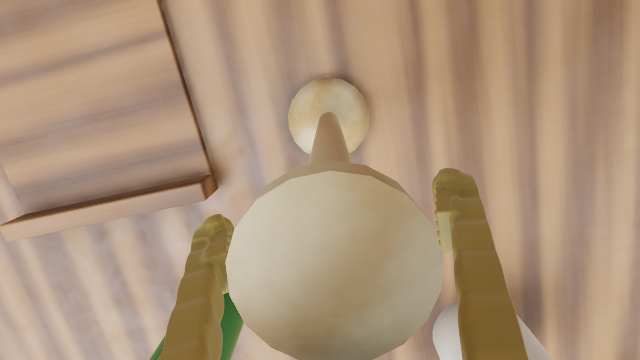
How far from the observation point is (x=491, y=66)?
0.283 meters

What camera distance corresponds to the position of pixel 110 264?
13.34 inches

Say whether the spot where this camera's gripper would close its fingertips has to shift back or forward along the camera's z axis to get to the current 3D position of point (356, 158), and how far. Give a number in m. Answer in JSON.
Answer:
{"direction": "forward", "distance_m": 0.133}

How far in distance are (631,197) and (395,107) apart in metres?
0.228

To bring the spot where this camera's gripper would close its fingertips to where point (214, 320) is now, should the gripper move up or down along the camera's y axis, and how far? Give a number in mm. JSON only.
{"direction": "down", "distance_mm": 26}

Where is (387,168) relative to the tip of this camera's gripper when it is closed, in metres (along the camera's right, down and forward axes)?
(0.053, -0.027, 0.135)

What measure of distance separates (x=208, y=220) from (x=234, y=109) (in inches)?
6.14

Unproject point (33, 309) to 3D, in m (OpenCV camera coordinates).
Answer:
(-0.292, 0.132, 0.355)

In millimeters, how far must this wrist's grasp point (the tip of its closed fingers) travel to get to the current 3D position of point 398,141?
151

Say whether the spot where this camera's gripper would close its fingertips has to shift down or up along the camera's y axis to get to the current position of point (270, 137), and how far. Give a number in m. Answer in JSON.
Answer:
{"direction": "up", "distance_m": 0.054}

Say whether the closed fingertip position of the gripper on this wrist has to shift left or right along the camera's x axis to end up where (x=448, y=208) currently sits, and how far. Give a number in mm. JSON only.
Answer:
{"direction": "right", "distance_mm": 42}

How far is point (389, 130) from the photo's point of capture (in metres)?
0.299

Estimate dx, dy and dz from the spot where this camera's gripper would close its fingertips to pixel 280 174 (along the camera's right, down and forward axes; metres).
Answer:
(-0.042, -0.022, 0.139)

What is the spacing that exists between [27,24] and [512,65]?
0.388 meters

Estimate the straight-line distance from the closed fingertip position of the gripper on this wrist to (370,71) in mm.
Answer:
159

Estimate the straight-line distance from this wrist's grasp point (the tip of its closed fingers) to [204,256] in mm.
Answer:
64

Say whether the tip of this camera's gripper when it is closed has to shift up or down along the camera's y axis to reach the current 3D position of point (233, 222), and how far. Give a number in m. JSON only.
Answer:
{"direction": "down", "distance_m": 0.023}

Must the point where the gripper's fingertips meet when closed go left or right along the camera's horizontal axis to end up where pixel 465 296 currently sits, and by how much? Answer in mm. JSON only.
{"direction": "right", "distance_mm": 30}

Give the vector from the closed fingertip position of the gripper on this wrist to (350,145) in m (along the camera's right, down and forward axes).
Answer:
(0.019, -0.045, 0.113)

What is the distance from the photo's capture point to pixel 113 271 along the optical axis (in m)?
0.341
